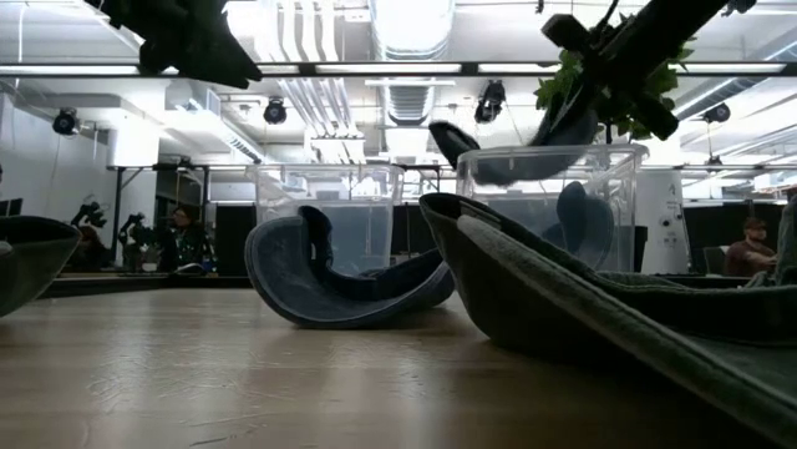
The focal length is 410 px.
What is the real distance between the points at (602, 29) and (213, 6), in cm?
42.6
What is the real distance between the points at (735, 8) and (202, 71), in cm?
57.8
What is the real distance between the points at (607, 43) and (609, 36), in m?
0.01
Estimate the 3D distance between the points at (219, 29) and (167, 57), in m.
0.09
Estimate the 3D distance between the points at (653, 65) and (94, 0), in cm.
56.3
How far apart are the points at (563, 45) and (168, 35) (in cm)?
40.9
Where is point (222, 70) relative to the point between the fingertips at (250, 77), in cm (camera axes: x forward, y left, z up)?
-0.2, 3.4, 0.8
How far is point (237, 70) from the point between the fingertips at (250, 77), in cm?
4.1
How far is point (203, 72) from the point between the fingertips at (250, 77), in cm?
5.4
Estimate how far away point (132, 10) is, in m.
0.40
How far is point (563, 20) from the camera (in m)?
0.42
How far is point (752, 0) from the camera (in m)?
0.38
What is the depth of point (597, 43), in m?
0.49
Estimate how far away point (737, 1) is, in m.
0.39
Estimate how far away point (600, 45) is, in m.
0.47
